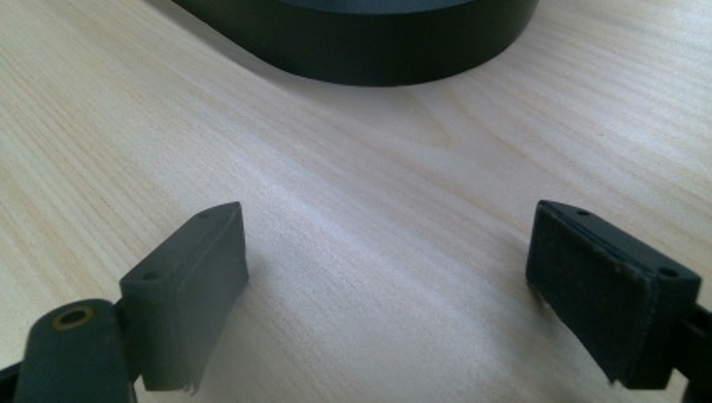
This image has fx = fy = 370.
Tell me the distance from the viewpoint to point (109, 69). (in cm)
Approximately 19.7 cm.
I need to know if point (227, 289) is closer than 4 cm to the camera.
No
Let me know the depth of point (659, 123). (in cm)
Close to 16.5 cm.
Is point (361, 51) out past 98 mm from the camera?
Yes
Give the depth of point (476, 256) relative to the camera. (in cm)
Roughly 13.7 cm.
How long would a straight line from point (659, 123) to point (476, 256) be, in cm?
11.2 cm
